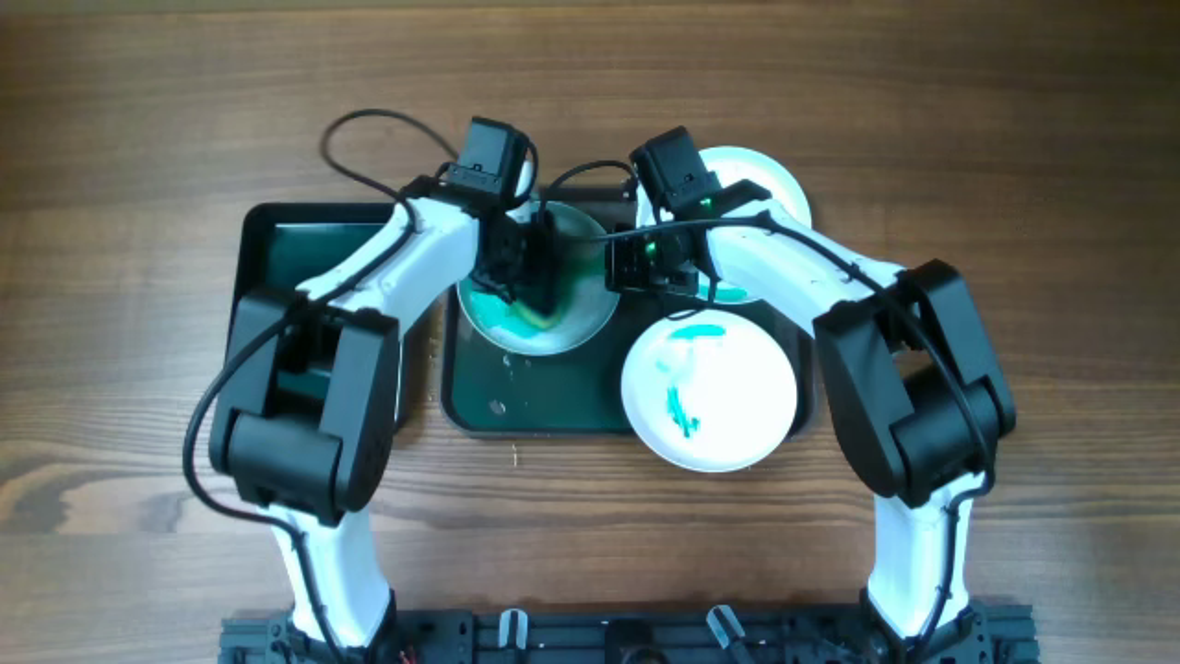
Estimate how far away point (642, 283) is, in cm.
85.0
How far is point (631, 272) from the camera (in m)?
0.847
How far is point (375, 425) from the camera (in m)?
0.504
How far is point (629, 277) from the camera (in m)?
0.845
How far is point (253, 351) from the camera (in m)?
0.493
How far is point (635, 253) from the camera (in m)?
0.850
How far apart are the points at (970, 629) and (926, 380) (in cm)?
28.5
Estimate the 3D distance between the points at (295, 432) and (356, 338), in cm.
6.9
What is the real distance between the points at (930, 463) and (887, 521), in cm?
10.1
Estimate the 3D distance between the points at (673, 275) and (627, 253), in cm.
5.7
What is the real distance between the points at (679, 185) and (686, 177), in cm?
1.0
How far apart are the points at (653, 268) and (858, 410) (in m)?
0.353
